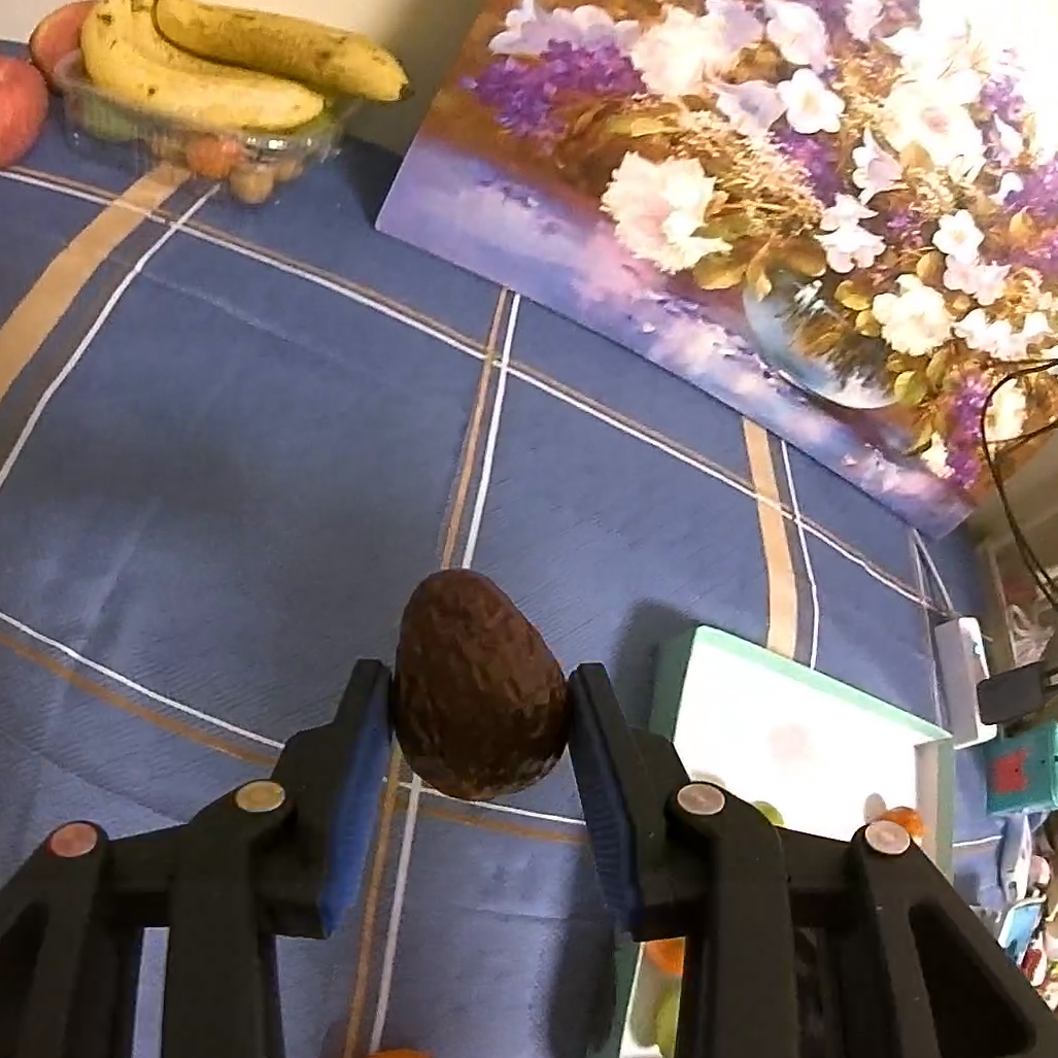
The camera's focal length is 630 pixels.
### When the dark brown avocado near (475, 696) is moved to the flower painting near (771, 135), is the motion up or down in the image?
up

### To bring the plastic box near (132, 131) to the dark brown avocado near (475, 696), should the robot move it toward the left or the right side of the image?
right

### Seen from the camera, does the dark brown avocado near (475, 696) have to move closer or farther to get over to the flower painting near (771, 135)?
farther

